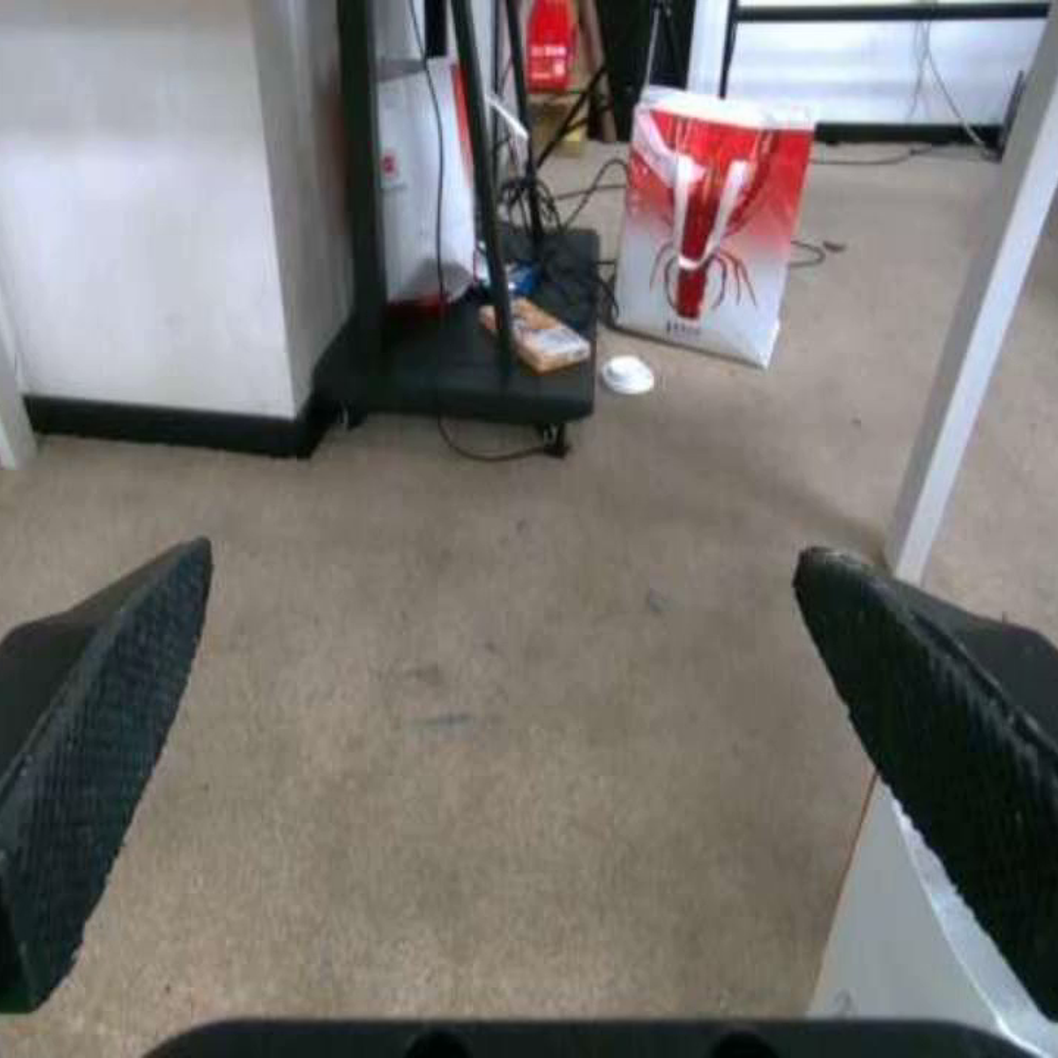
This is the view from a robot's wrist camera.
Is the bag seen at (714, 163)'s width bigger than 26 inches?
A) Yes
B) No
B
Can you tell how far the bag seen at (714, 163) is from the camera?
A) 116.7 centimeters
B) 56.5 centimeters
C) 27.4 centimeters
A
